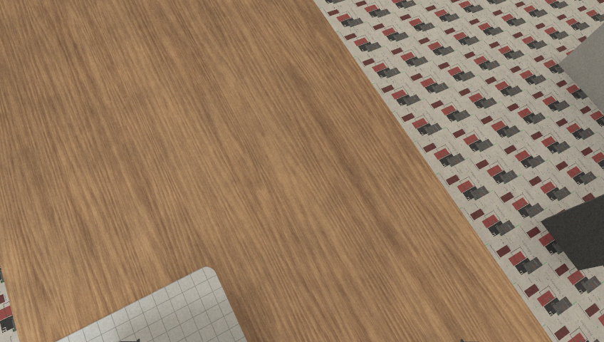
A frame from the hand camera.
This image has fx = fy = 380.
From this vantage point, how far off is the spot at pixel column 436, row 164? About 5.5ft.
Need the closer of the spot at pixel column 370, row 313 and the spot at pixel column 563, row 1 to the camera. The spot at pixel column 370, row 313.
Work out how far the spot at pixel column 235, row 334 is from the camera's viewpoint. About 1.5ft.
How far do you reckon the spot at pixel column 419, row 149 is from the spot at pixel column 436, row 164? About 0.3ft.
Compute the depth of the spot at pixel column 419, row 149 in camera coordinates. About 5.6ft.
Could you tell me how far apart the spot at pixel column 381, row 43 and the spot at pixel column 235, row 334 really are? About 5.8ft.
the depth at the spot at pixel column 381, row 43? About 6.3ft.
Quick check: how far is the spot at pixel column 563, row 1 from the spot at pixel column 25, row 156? About 8.9ft.
